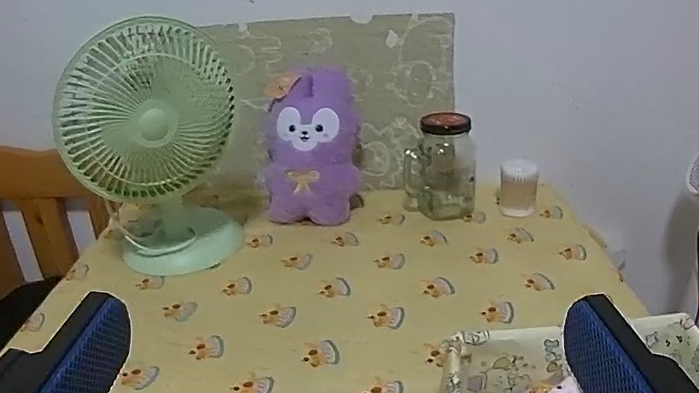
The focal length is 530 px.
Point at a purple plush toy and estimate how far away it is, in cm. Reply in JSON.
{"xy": [314, 120], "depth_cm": 74.9}
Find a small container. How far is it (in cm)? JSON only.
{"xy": [442, 167], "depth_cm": 72.7}
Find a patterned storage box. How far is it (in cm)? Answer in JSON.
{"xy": [489, 367], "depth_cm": 35.3}
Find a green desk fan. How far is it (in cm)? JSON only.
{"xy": [143, 120], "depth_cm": 53.2}
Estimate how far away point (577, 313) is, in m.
0.10
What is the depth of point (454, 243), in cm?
67.9
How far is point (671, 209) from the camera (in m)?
0.87
